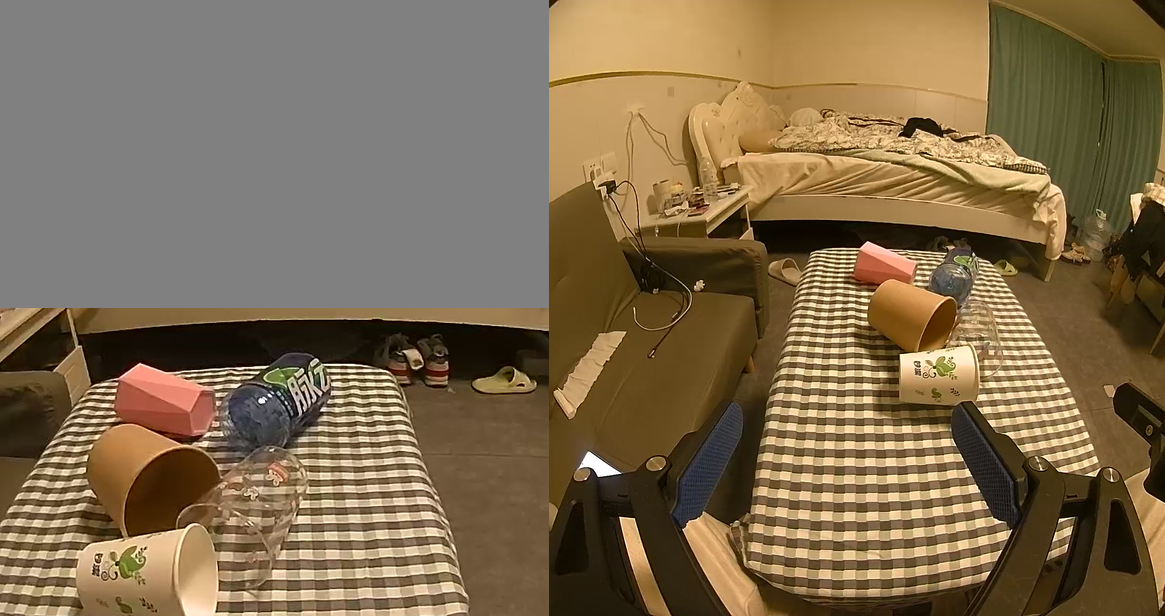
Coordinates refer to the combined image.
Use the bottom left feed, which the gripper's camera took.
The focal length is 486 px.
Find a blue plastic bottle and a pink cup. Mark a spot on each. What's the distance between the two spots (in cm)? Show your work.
Blue plastic bottle: pixel (280, 407), depth ≈ 43.1 cm
Pink cup: pixel (163, 400), depth ≈ 45.8 cm
Gap across the image ≈ 11.8 cm
Depth gap = 45.8 − 43.1 = 2.7 cm
Straight-line distance = √(gap across the image² + depth gap²) = √(11.8² + 2.7²) = 12.1 cm
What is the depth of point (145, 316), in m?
1.431
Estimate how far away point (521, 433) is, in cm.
138.6
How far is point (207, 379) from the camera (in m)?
0.580
